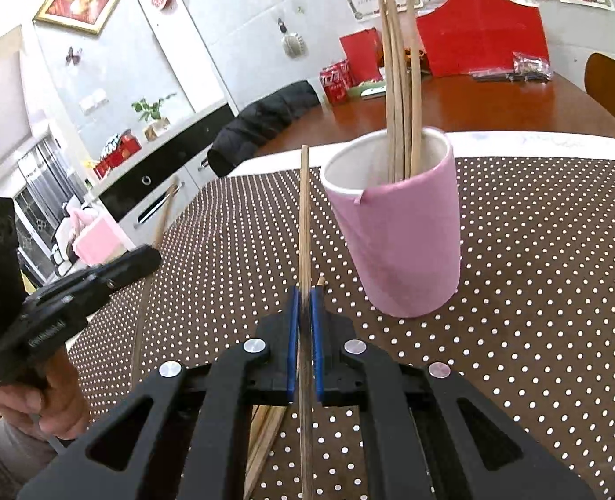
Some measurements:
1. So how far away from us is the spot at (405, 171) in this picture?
roughly 16.2cm
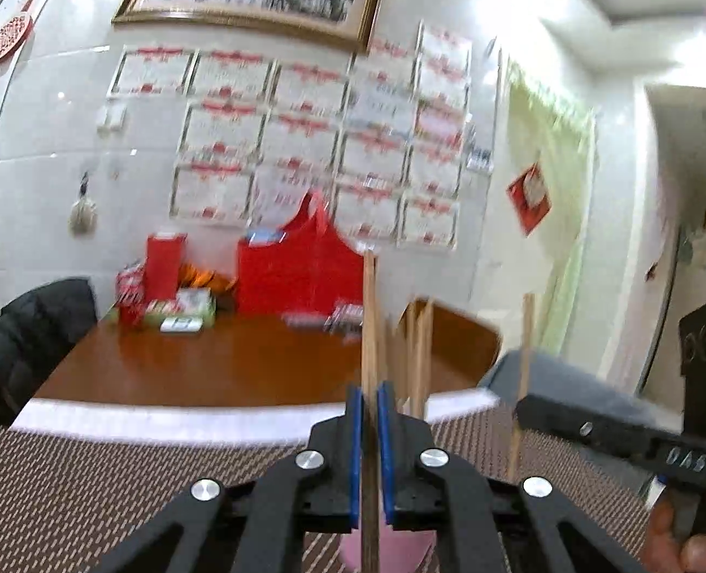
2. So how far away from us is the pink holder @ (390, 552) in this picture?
roughly 19.8cm
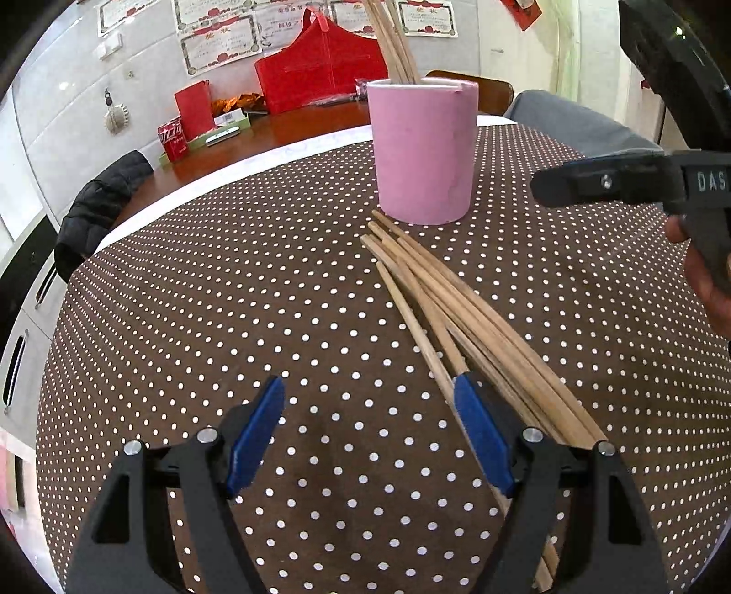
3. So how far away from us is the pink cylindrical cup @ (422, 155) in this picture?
roughly 16.8cm
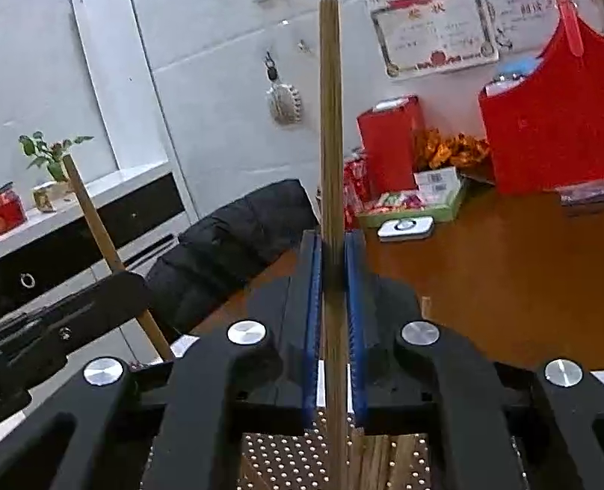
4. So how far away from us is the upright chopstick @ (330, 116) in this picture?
roughly 13.4cm
